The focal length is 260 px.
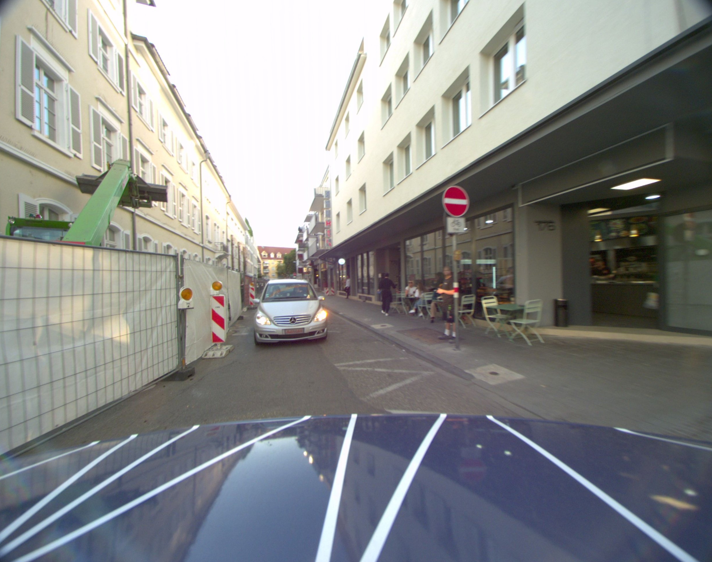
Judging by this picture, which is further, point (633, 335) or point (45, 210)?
point (45, 210)

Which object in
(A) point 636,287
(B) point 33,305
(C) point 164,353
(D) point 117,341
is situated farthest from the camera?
(A) point 636,287

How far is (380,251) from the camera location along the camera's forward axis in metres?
14.8

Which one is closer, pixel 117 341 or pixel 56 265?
pixel 56 265

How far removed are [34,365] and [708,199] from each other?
9752 mm

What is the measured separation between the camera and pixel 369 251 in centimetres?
1573

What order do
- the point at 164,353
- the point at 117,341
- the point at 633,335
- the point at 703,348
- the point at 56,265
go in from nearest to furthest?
the point at 56,265 < the point at 117,341 < the point at 164,353 < the point at 703,348 < the point at 633,335

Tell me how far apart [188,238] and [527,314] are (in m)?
21.4

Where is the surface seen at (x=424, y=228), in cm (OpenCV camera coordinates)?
(252, -194, 980)

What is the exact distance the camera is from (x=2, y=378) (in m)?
2.15

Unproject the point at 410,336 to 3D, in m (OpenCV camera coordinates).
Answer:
(1.46, 1.50, 7.03)

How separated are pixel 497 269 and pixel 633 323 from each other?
5834 mm

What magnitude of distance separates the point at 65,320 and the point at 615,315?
11475 mm

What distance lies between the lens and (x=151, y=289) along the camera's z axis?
3714mm

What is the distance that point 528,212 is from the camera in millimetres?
5756

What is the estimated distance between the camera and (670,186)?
455cm

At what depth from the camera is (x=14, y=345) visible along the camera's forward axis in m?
2.23

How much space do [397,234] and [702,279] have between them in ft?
27.6

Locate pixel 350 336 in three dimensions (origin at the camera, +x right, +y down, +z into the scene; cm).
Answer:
(-17, 164, 778)

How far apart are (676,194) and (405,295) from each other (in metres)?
6.95

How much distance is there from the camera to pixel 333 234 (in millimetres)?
24899

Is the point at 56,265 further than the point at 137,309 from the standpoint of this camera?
No

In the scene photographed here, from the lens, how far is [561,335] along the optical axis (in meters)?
5.71
